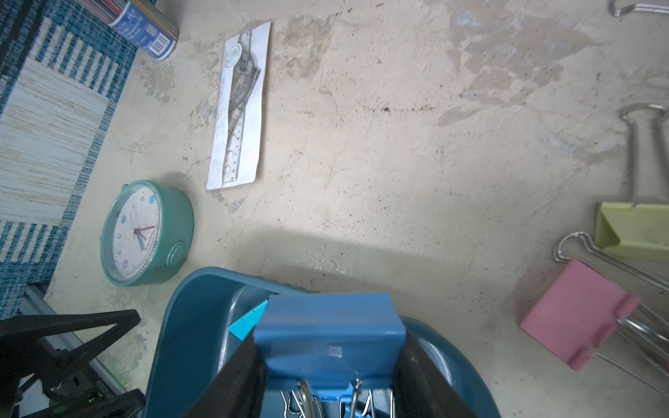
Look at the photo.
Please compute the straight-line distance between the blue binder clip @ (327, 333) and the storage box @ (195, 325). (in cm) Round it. about 21cm
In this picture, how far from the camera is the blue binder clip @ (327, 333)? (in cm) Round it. about 7cm
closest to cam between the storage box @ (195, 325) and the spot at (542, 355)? the spot at (542, 355)
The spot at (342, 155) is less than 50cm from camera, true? yep
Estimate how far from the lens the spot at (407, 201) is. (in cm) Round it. about 21cm
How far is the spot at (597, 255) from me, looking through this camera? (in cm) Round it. about 15cm
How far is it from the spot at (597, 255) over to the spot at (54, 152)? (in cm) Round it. about 76cm
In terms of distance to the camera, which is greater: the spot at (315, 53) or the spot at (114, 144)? the spot at (114, 144)
